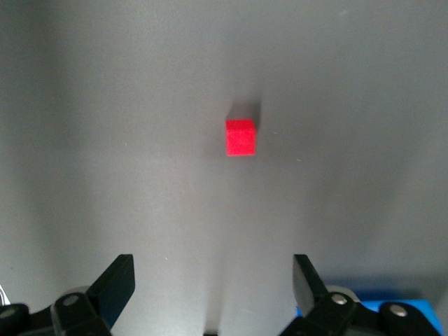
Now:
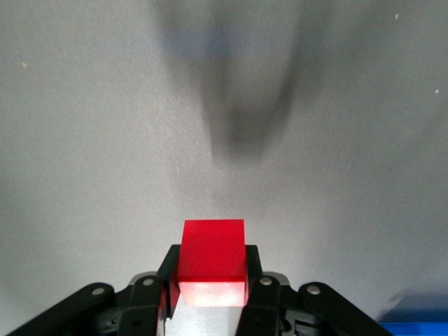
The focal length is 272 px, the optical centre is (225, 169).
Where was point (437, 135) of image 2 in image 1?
[301, 181]
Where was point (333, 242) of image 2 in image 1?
[263, 238]
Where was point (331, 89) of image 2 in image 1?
[251, 161]
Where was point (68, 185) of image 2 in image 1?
[124, 201]
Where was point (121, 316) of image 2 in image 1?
on the gripper
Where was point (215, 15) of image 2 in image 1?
[203, 133]
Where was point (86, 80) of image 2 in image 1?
[146, 154]
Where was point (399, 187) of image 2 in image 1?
[291, 206]
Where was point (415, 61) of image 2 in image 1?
[283, 152]
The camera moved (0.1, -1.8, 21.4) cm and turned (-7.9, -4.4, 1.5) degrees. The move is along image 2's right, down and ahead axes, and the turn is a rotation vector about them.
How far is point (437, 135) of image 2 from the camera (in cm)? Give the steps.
Match in image 1: (301, 181)
Lens distortion: small
With the camera's turn undone = (301, 181) rotated by (7.9, 4.4, -1.5) degrees = (324, 141)
Shift in x = 324 − 437 = -113 px
Pixels from centre = 324 − 225 = 99 px
Depth = (focal length × move right − pixels from centre × move ahead) / shift = (272 × 0.1 − 99 × 21.4) / (-113) = (27.2 − 2118.6) / (-113) = -2091.4 / (-113) = 18.5 cm
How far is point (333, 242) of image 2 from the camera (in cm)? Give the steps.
Match in image 1: (263, 238)
Lens distortion: small
With the camera's turn undone = (263, 238) rotated by (7.9, 4.4, -1.5) degrees = (285, 199)
Shift in x = 285 − 333 = -48 px
Pixels from centre = 285 − 225 = 60 px
Depth = (focal length × move right − pixels from centre × move ahead) / shift = (272 × 0.1 − 60 × 21.4) / (-48) = (27.2 − 1284) / (-48) = -1256.8 / (-48) = 26.2 cm
